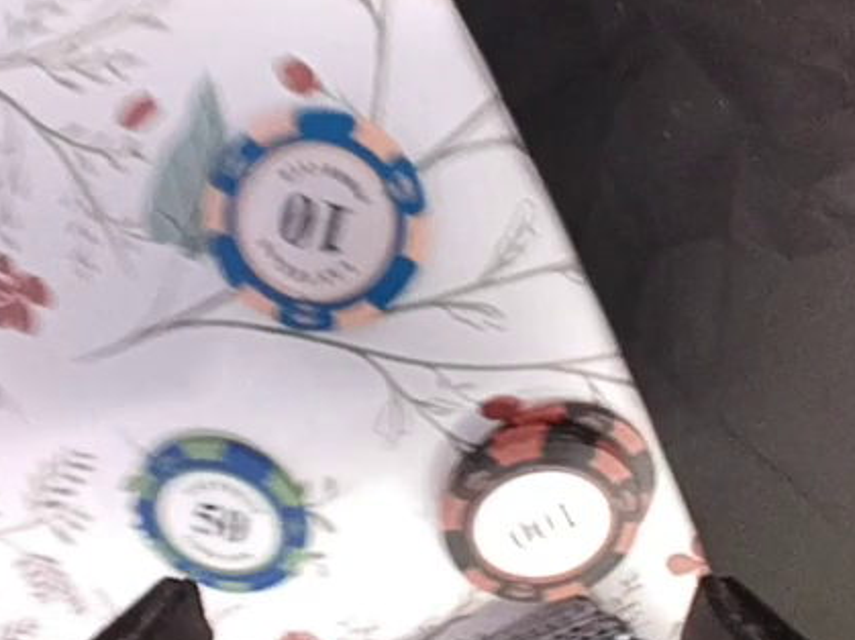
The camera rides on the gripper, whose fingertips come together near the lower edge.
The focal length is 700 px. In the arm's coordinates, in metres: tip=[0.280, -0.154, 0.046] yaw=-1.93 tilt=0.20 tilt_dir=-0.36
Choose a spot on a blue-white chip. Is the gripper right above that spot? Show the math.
Blue-white chip: at (317, 204)
Going straight down, the gripper lands at: (447, 487)
Gap right in the picture ≈ -0.023 m
Gap up in the picture ≈ 0.055 m
Picture right, in the arm's axes = (cos(yaw), sin(yaw)) = (cos(-1.93), sin(-1.93)) = (-0.352, -0.936)
Picture up, in the arm's axes = (-sin(yaw), cos(yaw)) = (0.936, -0.352)
Move = gap right × picture right + gap up × picture up = -0.023 × (-0.352, -0.936) + 0.055 × (0.936, -0.352) = (0.060, 0.002) m
New position = tip + move = (0.280, -0.154) + (0.060, 0.002) = (0.340, -0.152) m
Length of the move = √(0.060² + 0.002²) = 0.060 m
Lined up (within 0.02 m)? 0.060 ≥ 0.02, so no
